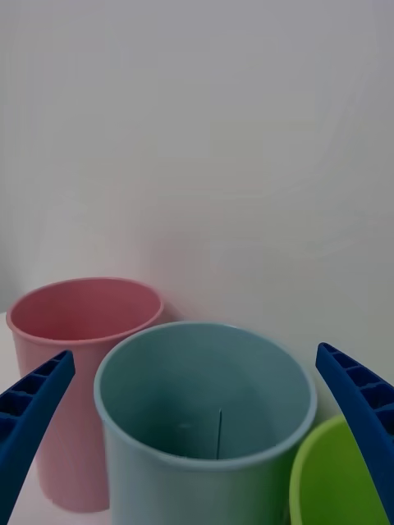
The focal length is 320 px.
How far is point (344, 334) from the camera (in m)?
0.265
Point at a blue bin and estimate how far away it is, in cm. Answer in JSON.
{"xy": [204, 410], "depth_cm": 34.2}
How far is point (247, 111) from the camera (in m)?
0.286
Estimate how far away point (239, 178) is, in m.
0.306
